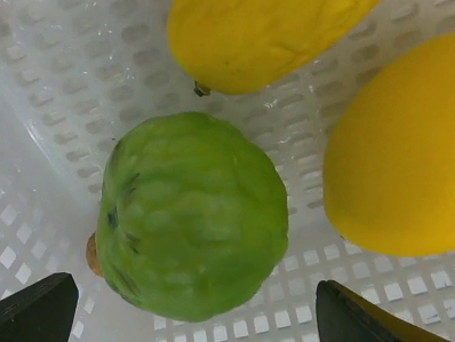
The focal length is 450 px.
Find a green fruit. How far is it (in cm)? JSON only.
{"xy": [191, 215], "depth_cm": 14.1}
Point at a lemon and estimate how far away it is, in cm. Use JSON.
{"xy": [446, 141], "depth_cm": 13.4}
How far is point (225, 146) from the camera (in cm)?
15.1
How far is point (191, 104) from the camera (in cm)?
18.5
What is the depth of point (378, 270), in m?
0.211
